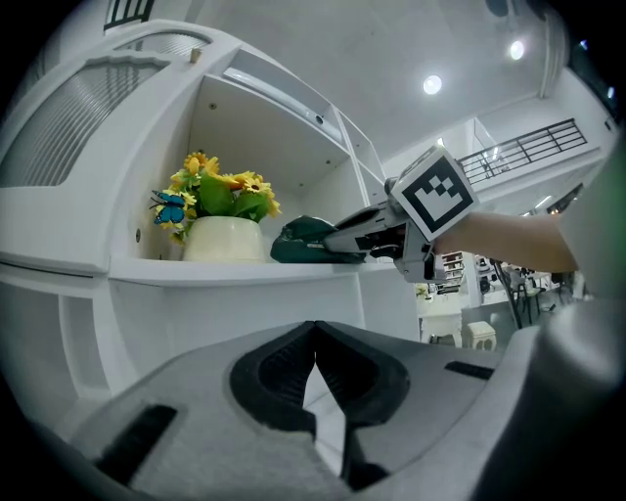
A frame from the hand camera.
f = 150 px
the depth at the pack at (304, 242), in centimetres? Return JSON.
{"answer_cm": 24.0}

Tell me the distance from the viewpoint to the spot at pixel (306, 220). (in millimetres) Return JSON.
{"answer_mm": 239}

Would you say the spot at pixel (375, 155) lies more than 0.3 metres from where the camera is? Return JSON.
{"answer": true}

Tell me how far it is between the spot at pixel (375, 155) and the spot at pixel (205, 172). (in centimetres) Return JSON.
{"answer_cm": 73.3}

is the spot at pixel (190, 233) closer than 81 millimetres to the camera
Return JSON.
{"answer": false}

